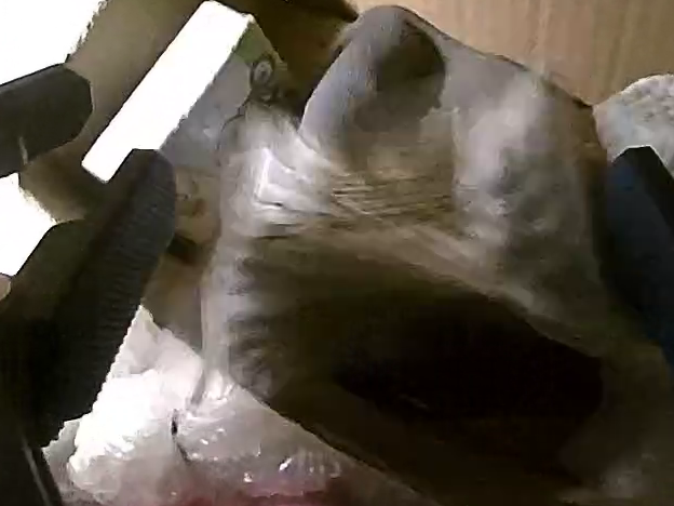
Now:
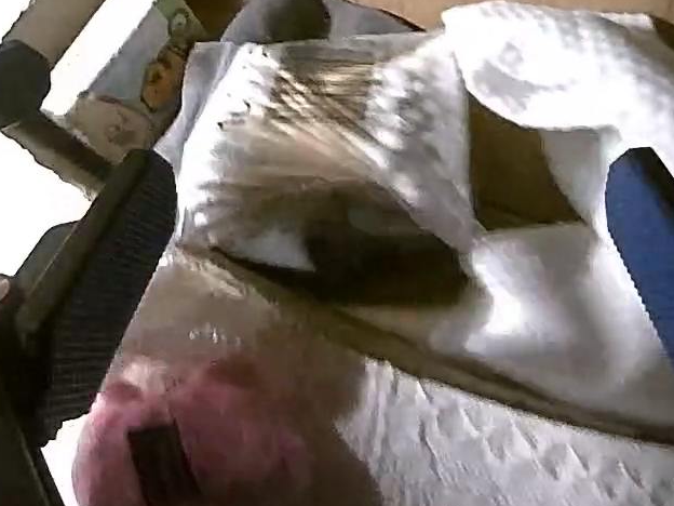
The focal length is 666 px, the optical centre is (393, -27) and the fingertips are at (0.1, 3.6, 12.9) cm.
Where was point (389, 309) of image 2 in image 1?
[511, 452]
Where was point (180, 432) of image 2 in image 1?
out of view
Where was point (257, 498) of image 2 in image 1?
out of view
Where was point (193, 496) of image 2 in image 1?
out of view
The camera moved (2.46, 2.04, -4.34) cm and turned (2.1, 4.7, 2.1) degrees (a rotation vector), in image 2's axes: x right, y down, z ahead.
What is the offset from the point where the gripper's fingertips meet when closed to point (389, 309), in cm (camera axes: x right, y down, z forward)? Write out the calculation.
In image 1: (511, 452)
Lens distortion: too large to triangulate
Depth by eye ≈ 17.4 cm
Right of the camera ≈ -0.1 cm
Down from the camera ≈ 9.7 cm
Offset = (right, down, depth) - fingertips = (-0.1, 9.7, 17.4) - (0.1, 3.6, 12.9) = (-0.2, 6.1, 4.5) cm
Is that point where the fingertips would close? no
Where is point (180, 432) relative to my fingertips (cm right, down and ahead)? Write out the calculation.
In image 1: out of view, so can't triangulate
Depth by eye ≈ 14.4 cm
Right of the camera ≈ -5.9 cm
Down from the camera ≈ 12.6 cm
Offset = (right, down, depth) - fingertips = (-5.9, 12.6, 14.4) - (0.1, 3.6, 12.9) = (-6.0, 9.0, 1.5) cm
Is that point where the fingertips would close? no
